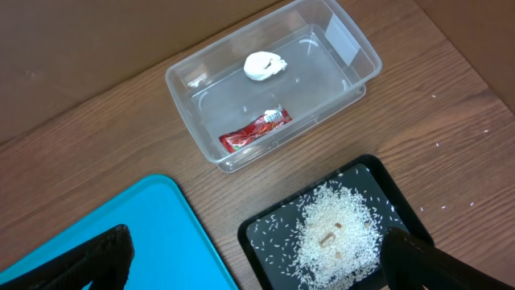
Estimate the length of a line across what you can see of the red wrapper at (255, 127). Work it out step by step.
True span ≈ 13.2 cm
Endpoints: (224, 145), (286, 111)
Span in the image = √((286 - 224)² + (145 - 111)²) = 71 px
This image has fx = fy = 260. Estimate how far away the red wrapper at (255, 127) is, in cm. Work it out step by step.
Distance = focal length · true span / span in the image = 260 · 13.2 / 71 = 48.3 cm
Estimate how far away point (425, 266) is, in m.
0.071
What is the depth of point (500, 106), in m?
0.490
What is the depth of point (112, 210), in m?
0.485
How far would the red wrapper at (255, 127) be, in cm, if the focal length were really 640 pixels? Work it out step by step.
Distance = focal length · true span / span in the image = 640 · 13.2 / 71 = 119.0 cm
